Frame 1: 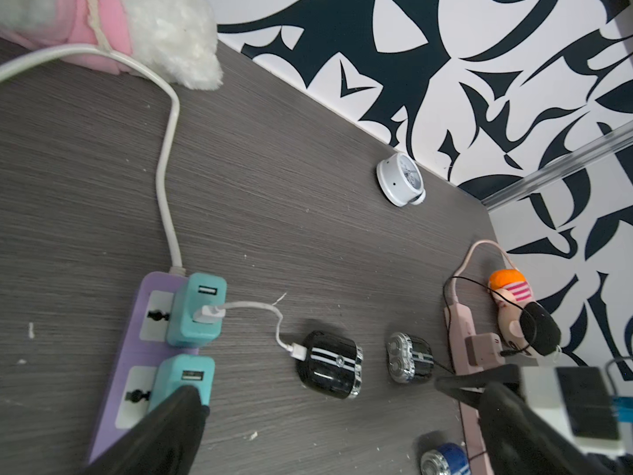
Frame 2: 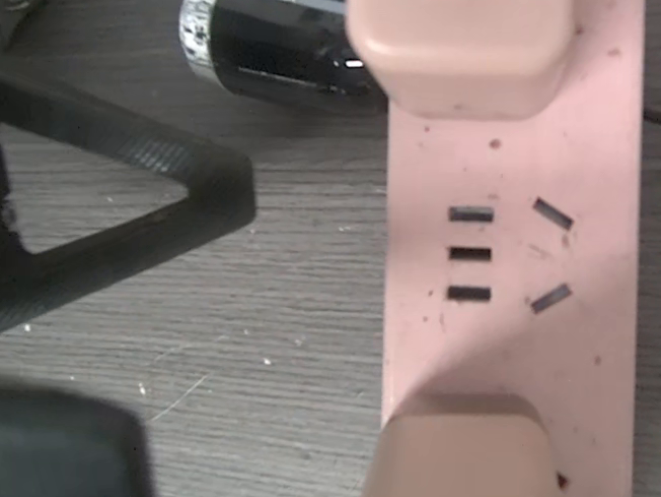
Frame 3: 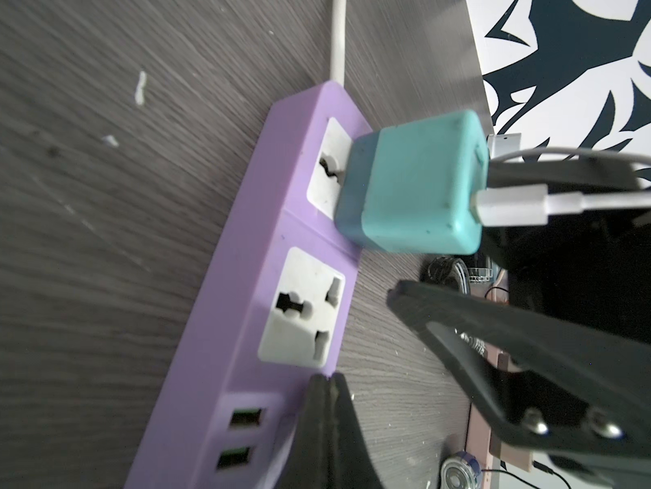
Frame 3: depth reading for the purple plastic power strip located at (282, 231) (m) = 0.084
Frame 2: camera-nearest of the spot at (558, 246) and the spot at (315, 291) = spot at (558, 246)
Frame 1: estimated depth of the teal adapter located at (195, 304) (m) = 0.200
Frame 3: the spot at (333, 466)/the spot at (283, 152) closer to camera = spot at (333, 466)
